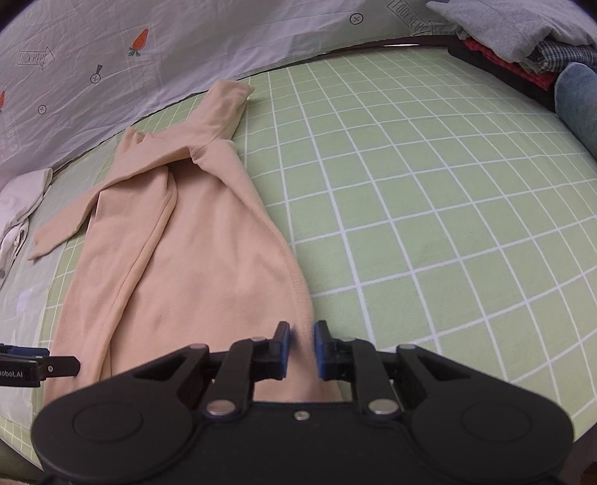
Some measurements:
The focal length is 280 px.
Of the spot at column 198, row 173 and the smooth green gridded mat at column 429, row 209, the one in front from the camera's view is the smooth green gridded mat at column 429, row 209.
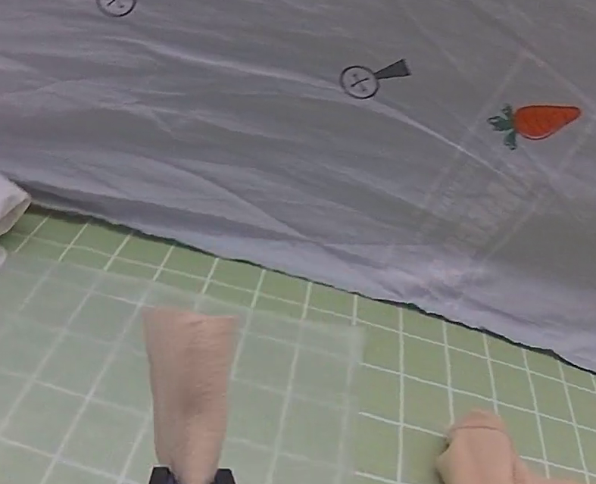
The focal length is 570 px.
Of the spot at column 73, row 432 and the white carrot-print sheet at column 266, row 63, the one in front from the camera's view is the spot at column 73, row 432.
